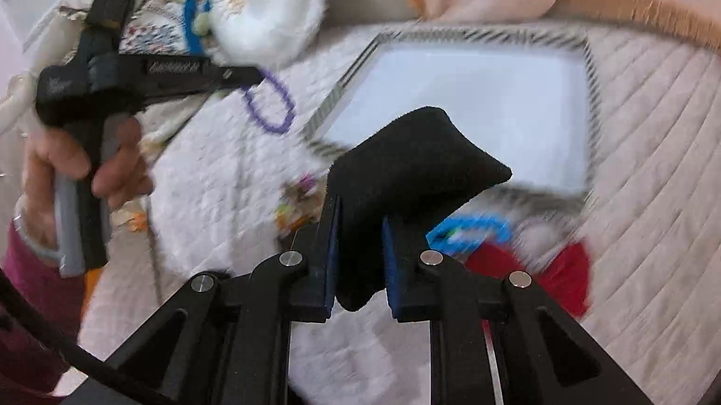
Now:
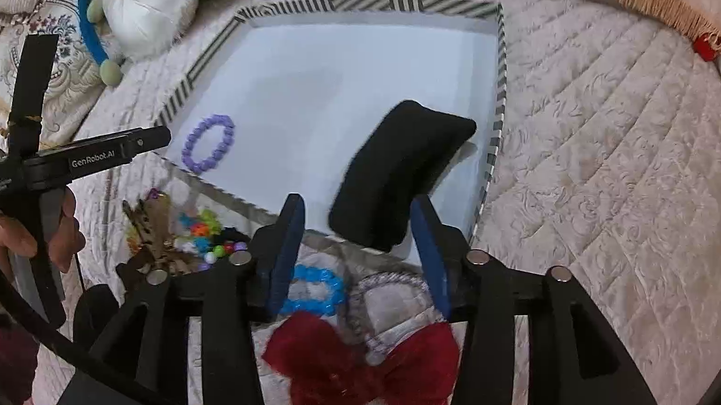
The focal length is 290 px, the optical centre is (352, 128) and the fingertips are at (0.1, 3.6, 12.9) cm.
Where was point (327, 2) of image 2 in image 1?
[456, 34]
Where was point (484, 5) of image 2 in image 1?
[576, 38]
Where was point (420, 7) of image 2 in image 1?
[530, 41]
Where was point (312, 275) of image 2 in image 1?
[484, 222]
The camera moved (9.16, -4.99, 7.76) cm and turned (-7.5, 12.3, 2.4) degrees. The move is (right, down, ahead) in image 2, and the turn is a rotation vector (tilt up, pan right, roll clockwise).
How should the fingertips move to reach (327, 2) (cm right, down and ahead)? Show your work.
In image 1: (456, 34)
Lens distortion: too large to triangulate
Depth ≈ 30.4 cm
Right of the camera ≈ -2.9 cm
Down from the camera ≈ -14.3 cm
From the fingertips = (right, down, depth) − fingertips = (-2.9, -14.3, 30.4) − (0.1, 3.6, 12.9) = (-3.0, -17.9, 17.5) cm
Would the fingertips close on that exact spot? no
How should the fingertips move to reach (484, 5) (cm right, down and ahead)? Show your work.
In image 1: (576, 38)
Lens distortion: too large to triangulate
Depth ≈ 23.0 cm
Right of the camera ≈ 12.2 cm
Down from the camera ≈ -11.4 cm
From the fingertips = (right, down, depth) − fingertips = (12.2, -11.4, 23.0) − (0.1, 3.6, 12.9) = (12.1, -15.0, 10.1) cm
Would the fingertips close on that exact spot? no
